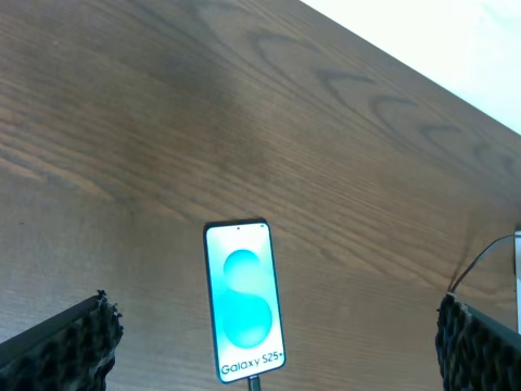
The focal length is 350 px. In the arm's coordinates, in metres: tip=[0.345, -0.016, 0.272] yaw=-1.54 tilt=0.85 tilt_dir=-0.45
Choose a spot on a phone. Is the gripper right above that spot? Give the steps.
Phone: at (241, 275)
Spot straight below the gripper: (141, 299)
Error right in the image ≈ 0.097 m
Error up in the image ≈ 0.025 m
Image right, in the arm's axes = (cos(yaw), sin(yaw)) = (cos(-1.54), sin(-1.54)) = (0.031, -1.000)
Image up, in the arm's axes = (-sin(yaw), cos(yaw)) = (1.000, 0.031)
Move = error right × image right + error up × image up = 0.097 × (0.031, -1.000) + 0.025 × (1.000, 0.031) = (0.028, -0.096) m
Target = tip + move = (0.345, -0.016) + (0.028, -0.096) = (0.373, -0.112) m
Length of the move = √(0.028² + (-0.096)²) = 0.100 m
Lined up (within 0.02 m)? 0.100 ≥ 0.02, so no
